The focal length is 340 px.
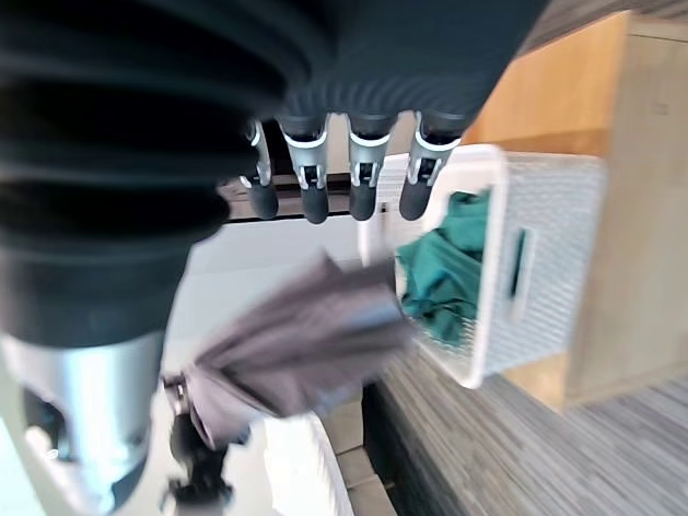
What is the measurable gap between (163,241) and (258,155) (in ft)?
0.08

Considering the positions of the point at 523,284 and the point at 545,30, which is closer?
the point at 523,284

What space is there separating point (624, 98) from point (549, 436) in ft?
2.98

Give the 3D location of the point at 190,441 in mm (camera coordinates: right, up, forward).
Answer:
(-180, -216, 391)

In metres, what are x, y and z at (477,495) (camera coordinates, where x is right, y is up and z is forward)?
(0.472, -0.845, 1.220)

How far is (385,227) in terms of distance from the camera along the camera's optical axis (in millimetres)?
735

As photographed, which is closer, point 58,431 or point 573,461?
point 58,431

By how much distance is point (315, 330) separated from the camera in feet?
1.34

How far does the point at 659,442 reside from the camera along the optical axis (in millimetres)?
699

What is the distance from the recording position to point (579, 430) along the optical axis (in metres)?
0.86

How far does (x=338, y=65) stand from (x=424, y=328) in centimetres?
47.0

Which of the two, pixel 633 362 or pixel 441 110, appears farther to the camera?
pixel 633 362

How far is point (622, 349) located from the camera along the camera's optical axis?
44.2cm

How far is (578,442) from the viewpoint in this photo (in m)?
0.86

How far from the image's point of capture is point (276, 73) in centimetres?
5.9

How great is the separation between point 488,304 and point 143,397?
32.8 centimetres

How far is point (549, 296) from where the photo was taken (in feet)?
1.26

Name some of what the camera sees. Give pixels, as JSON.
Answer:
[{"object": "hanging grey garment", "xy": [298, 349]}, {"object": "basket", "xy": [538, 268]}]
